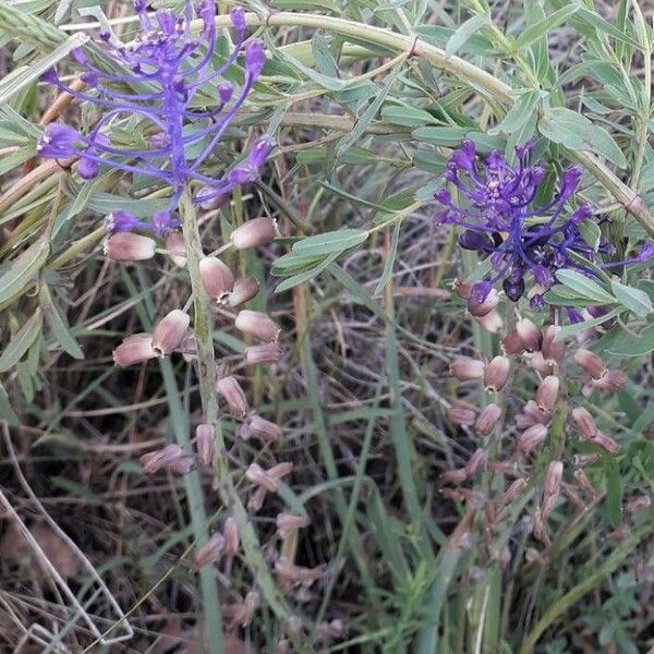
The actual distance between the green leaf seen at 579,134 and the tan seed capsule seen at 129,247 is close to 0.073 metres.
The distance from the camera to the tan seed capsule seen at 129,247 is 0.243 metres.
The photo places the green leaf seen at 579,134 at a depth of 0.230 metres.
